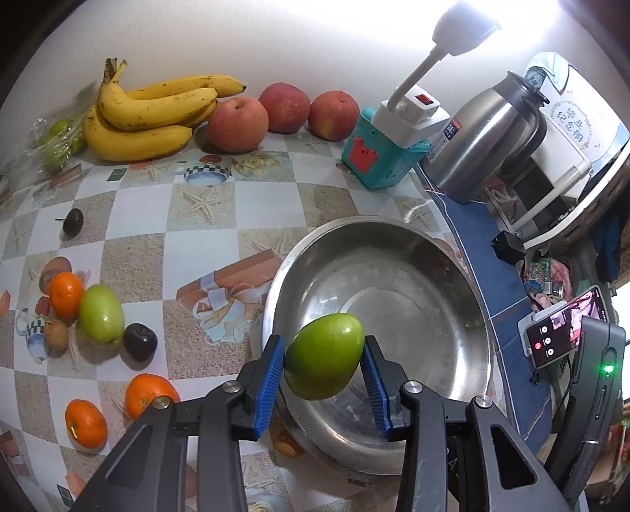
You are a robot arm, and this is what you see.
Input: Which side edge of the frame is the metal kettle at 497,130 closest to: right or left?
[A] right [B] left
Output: A
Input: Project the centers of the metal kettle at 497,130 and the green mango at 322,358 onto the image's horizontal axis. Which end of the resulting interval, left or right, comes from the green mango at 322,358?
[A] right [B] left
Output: B
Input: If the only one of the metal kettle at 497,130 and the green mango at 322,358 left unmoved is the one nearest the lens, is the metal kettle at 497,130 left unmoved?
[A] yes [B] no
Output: B
